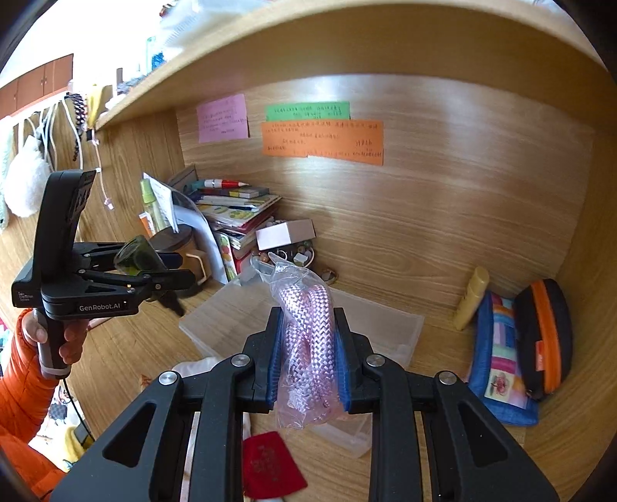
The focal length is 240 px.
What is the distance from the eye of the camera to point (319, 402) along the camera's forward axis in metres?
0.085

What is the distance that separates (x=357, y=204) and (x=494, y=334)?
0.899 ft

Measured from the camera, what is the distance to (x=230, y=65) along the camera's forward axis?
0.160 metres

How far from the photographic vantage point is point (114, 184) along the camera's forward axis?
36.3 centimetres

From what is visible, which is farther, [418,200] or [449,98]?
[418,200]

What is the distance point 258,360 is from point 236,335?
290 millimetres

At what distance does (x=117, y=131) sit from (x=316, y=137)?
1.354ft

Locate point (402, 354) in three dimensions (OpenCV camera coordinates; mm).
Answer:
(126, 125, 271)

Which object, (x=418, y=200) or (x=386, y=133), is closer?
(x=386, y=133)

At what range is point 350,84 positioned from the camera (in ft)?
0.833

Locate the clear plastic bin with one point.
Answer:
(380,322)

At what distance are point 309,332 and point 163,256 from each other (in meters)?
0.194

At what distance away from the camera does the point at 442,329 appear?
314 mm

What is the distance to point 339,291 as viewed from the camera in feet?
0.987

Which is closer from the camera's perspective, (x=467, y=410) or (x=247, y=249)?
(x=467, y=410)

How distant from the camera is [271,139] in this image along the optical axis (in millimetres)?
367

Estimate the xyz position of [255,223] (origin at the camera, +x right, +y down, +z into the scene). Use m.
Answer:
(-0.081, -0.056, 0.388)

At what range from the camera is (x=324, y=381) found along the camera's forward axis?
3.44 inches
